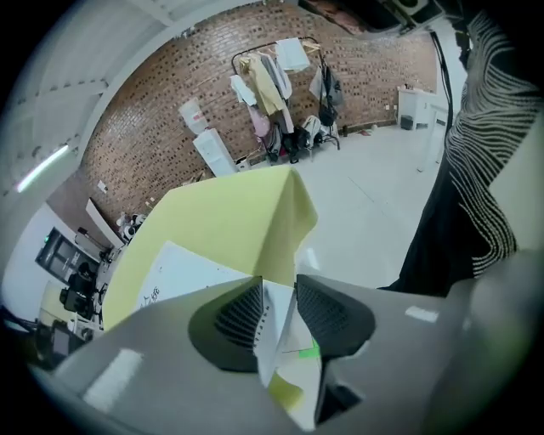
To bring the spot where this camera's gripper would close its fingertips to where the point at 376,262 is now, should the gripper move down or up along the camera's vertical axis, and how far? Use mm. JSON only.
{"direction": "down", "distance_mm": 256}

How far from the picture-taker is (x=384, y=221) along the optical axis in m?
0.83

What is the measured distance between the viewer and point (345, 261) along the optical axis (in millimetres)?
769

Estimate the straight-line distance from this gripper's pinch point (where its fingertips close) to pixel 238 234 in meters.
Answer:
0.09

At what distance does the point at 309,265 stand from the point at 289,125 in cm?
157.6

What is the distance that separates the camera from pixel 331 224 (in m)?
0.98

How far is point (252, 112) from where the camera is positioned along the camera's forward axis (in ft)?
4.07

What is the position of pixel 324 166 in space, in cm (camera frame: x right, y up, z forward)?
(61.9, 62.7, 152.6)

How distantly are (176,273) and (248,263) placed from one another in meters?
0.12

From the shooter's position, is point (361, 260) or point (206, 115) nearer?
point (361, 260)

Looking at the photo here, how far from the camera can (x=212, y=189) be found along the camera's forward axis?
311 millimetres

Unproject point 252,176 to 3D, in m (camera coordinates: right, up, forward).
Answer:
(-0.053, 0.086, 0.276)

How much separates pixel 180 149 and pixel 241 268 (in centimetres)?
253.1

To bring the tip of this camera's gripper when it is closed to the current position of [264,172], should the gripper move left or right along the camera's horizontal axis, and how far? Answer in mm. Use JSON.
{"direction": "left", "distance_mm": 31}

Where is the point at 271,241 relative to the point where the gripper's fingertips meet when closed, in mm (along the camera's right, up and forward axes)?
(-14, 16, 65)

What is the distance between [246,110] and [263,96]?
644mm

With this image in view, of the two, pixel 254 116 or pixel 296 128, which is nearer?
pixel 254 116

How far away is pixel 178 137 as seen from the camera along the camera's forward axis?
1596 millimetres

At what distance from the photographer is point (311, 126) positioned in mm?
1469

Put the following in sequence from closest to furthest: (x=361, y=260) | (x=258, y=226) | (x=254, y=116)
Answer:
(x=258, y=226), (x=361, y=260), (x=254, y=116)

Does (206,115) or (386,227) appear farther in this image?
(206,115)

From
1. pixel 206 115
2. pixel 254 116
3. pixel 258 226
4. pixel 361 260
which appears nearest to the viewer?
pixel 258 226

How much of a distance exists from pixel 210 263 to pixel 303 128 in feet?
6.33

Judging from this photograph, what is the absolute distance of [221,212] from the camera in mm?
224

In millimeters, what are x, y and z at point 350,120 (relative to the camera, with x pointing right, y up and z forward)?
(1346, 1712, 1804)

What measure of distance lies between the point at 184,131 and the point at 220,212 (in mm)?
2314

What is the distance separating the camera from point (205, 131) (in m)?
1.49
